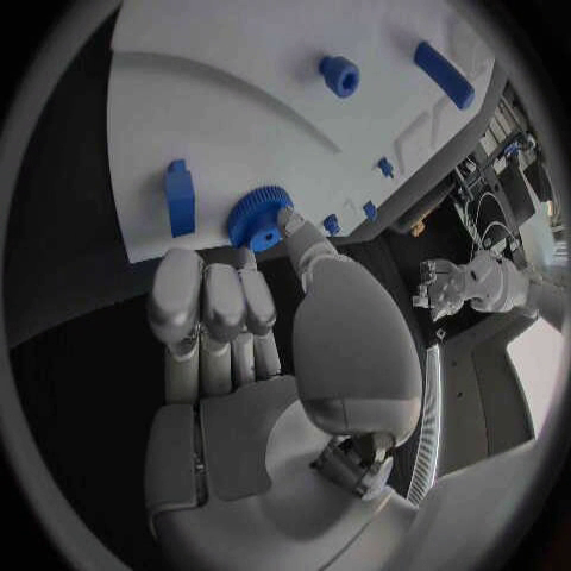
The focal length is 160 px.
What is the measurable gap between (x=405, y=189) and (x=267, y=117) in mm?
399

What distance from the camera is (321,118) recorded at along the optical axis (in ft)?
0.266

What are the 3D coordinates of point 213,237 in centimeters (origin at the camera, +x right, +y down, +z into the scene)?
(-6.1, -3.6, 13.8)

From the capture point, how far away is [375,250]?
1.772 metres

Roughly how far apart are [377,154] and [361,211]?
13.4cm

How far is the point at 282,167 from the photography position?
0.350 ft

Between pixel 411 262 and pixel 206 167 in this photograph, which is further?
pixel 411 262

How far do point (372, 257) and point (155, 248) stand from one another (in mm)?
1948

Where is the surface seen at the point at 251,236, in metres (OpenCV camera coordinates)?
(-0.024, -0.034, 0.132)

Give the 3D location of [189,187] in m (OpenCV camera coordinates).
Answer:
(-0.041, -0.036, 0.061)

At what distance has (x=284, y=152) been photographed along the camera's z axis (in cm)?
9.6

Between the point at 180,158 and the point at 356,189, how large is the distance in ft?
0.658

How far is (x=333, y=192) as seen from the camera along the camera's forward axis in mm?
168

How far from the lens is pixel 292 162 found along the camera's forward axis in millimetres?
106

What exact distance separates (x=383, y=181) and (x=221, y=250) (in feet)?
0.806

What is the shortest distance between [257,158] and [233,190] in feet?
0.085

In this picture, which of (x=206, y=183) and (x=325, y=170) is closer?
(x=206, y=183)

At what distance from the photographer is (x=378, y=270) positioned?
1662 millimetres

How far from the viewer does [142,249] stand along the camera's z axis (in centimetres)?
9.6

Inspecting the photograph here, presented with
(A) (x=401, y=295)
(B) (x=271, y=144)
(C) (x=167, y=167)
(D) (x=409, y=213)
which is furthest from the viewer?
(A) (x=401, y=295)

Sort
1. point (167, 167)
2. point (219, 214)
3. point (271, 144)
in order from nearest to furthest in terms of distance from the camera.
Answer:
1. point (167, 167)
2. point (271, 144)
3. point (219, 214)

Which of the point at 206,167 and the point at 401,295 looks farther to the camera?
the point at 401,295

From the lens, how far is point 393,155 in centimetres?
14.6
